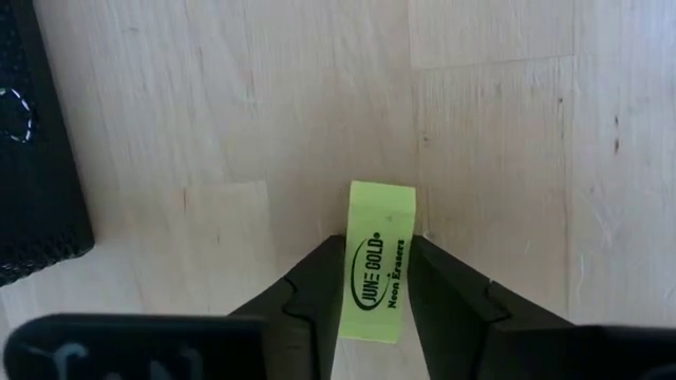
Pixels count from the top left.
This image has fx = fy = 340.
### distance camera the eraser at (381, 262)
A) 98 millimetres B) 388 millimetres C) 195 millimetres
A

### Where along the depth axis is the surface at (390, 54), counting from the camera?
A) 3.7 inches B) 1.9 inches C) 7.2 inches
A

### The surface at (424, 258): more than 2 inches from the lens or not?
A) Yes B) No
A

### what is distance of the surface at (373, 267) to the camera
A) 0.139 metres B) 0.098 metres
B

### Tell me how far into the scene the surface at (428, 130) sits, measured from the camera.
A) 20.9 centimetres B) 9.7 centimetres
B

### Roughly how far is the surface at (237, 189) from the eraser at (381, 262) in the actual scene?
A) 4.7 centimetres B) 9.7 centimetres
A

